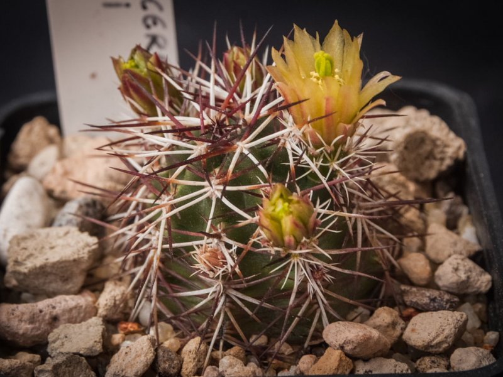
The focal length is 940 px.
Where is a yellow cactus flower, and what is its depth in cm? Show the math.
Location: (326, 83)
Opposite edges: (295, 26), (353, 134)
Size in pixels = sqrt((353 - 295)^2 + (134 - 26)^2) = 123 px
Real size: about 1.5 cm
Depth = focal length * real size / size in pixels = 940 * 1.5 / 123 = 11.5 cm
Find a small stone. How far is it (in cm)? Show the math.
Location: (49, 261)
Opposite edges: (7, 271), (97, 249)
Size in pixels = sqrt((97 - 7)^2 + (271 - 249)^2) = 93 px
Real size: about 1.4 cm
Depth = focal length * real size / size in pixels = 940 * 1.4 / 93 = 14.2 cm
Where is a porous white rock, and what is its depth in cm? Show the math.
Location: (418, 142)
Opposite edges: (370, 112), (453, 163)
Size in pixels = sqrt((453 - 370)^2 + (163 - 112)^2) = 97 px
Real size: about 1.6 cm
Depth = focal length * real size / size in pixels = 940 * 1.6 / 97 = 15.5 cm
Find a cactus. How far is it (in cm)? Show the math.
Location: (252, 190)
Opposite edges: (247, 346), (254, 37)
Size in pixels = sqrt((254 - 247)^2 + (346 - 37)^2) = 309 px
Real size: about 4.0 cm
Depth = focal length * real size / size in pixels = 940 * 4.0 / 309 = 12.2 cm
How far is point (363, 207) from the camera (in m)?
0.13
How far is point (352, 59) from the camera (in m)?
0.12
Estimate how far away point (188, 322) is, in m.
0.13
